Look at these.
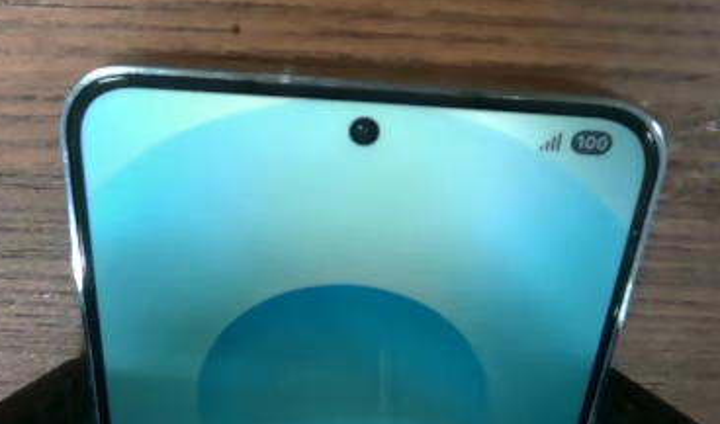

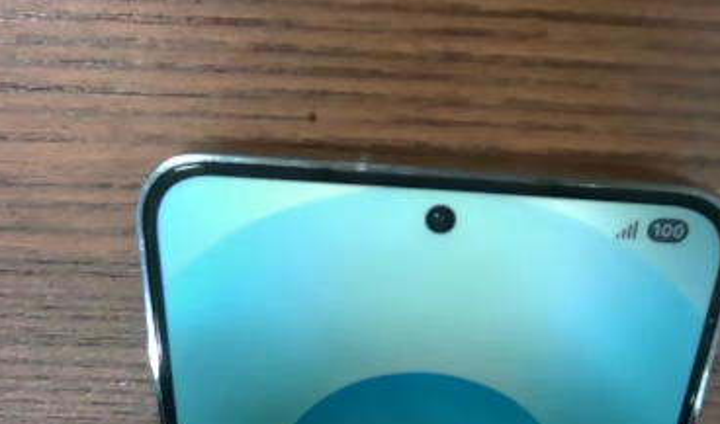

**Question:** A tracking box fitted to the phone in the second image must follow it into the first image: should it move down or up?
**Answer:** up

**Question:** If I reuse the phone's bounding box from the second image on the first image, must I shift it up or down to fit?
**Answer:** up

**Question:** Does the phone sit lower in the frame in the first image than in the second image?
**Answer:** no

